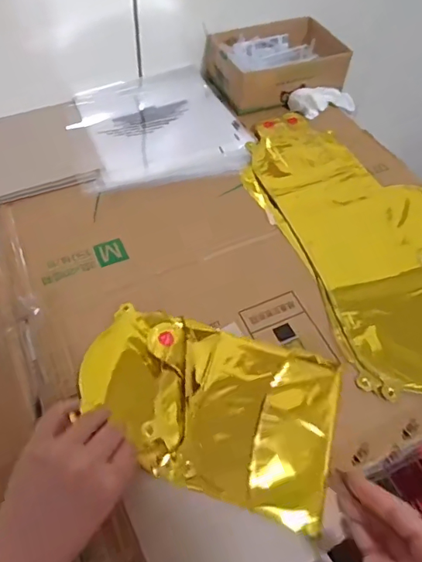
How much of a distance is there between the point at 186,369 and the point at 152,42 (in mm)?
501

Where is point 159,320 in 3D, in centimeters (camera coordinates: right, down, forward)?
(-5.4, 3.6, 48.4)

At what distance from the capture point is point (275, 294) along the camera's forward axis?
51.8cm

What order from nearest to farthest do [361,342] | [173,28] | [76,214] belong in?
[361,342]
[76,214]
[173,28]

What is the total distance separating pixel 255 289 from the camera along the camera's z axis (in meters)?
0.521

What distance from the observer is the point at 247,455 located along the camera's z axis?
1.402 feet

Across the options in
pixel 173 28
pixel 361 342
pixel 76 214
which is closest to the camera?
pixel 361 342

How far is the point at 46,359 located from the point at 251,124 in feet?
1.396

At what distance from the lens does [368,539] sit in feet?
1.300

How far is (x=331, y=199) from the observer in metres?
0.589

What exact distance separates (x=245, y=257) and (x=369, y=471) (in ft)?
0.766

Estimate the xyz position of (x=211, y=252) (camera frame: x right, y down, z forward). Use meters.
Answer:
(-0.002, -0.037, 0.548)

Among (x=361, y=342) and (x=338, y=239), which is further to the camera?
(x=338, y=239)

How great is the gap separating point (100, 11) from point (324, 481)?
0.619 meters

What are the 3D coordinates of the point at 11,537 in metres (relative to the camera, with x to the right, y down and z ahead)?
(-0.137, 0.170, 0.340)

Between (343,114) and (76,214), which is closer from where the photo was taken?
(76,214)

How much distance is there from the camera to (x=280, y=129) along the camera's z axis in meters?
0.660

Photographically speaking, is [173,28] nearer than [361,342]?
No

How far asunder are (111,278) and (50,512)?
23.7 cm

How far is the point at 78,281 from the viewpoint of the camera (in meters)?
0.510

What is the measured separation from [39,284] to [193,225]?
0.188 metres

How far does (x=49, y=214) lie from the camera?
55.2 centimetres

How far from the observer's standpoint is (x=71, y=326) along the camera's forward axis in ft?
1.582
